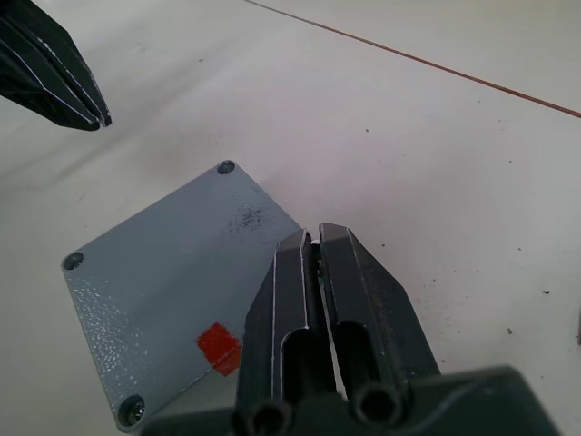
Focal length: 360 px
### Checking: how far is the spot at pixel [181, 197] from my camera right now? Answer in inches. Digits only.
4.9

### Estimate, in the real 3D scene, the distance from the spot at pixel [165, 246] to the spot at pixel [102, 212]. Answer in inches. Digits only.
4.5

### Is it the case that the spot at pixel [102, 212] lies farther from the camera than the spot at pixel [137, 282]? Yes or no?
yes

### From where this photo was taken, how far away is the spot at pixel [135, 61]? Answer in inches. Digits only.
11.3

